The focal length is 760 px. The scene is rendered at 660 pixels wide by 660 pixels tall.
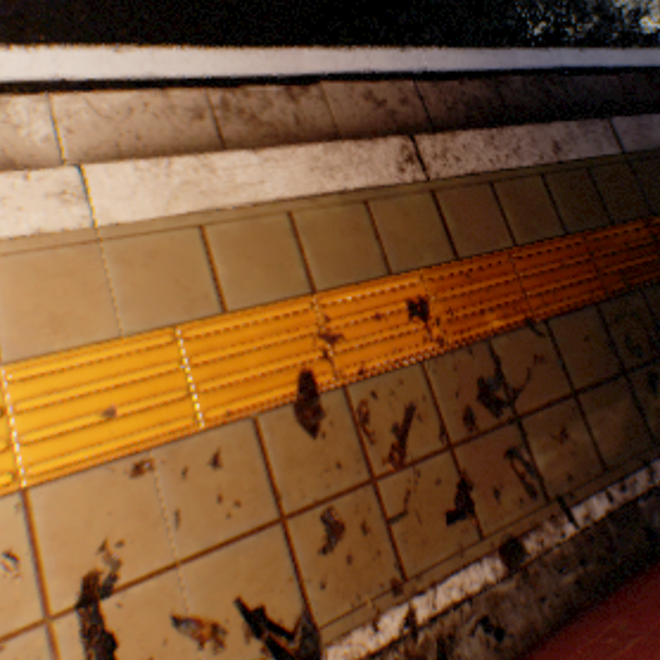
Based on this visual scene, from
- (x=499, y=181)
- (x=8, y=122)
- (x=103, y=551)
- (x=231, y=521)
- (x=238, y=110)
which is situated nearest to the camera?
(x=103, y=551)

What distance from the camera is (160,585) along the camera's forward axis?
7.89 feet

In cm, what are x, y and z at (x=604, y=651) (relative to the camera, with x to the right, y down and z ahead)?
(85, 94, 245)

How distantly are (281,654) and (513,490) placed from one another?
1020 millimetres

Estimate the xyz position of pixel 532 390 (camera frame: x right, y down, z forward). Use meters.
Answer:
(0.85, 0.23, 3.16)

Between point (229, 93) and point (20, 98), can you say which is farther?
point (229, 93)

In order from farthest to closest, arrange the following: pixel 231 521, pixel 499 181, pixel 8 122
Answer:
pixel 499 181 → pixel 8 122 → pixel 231 521

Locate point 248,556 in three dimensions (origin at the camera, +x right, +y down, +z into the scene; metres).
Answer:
(-0.22, 0.64, 2.53)

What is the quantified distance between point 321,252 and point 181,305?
0.57 metres

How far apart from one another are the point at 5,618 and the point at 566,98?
3.49m

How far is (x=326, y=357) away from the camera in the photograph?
2796 millimetres

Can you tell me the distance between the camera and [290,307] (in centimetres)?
277

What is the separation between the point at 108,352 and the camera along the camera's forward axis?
2.48 meters

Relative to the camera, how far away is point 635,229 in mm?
3723

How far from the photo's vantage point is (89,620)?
2.31m

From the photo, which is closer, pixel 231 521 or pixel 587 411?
pixel 231 521

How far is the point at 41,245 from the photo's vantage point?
8.14 feet

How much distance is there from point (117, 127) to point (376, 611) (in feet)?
6.27

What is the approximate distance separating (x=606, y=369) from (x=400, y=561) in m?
1.32

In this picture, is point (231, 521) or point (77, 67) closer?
point (231, 521)

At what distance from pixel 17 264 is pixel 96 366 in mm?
386

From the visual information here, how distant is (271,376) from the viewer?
2693 mm

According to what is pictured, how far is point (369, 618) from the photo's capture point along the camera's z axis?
2637 millimetres
